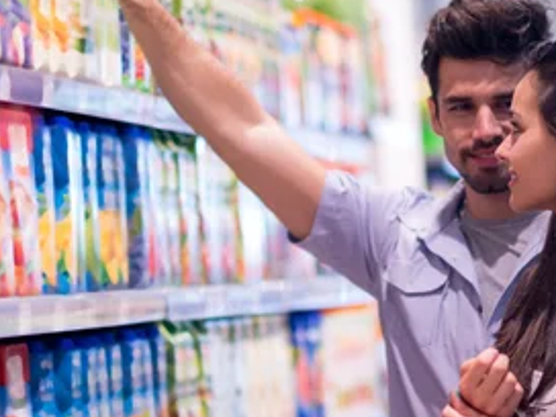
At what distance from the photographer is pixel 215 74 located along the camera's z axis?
3138 mm

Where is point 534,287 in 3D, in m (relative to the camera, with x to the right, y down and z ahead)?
(0.40, 0.12, 2.49)

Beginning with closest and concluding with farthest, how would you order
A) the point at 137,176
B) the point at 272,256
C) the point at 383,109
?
the point at 137,176, the point at 272,256, the point at 383,109

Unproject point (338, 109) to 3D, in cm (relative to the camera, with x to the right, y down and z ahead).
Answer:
(17, -28, 458)

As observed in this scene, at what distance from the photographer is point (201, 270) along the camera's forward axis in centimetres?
358

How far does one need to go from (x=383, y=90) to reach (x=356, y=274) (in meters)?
1.81

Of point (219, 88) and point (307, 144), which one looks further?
point (307, 144)

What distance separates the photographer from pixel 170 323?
11.5 ft

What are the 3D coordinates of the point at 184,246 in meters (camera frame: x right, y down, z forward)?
(-0.21, 0.08, 3.51)

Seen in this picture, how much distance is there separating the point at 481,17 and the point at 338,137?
56.7 inches

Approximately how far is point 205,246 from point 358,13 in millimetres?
1604

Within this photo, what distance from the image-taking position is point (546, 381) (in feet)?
7.74

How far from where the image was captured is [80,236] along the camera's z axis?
3.06 metres

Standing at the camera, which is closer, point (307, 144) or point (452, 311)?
point (452, 311)

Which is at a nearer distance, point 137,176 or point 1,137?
point 1,137

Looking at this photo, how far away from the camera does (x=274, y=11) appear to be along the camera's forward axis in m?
4.18

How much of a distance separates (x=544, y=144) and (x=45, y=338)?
111 cm

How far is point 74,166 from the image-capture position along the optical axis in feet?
9.99

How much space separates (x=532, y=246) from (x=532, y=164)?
0.73m

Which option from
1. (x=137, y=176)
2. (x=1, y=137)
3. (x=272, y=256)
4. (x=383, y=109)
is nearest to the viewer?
(x=1, y=137)

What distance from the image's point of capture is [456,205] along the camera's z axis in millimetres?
3238

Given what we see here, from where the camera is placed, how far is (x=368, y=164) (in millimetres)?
4973

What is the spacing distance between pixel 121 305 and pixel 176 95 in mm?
429
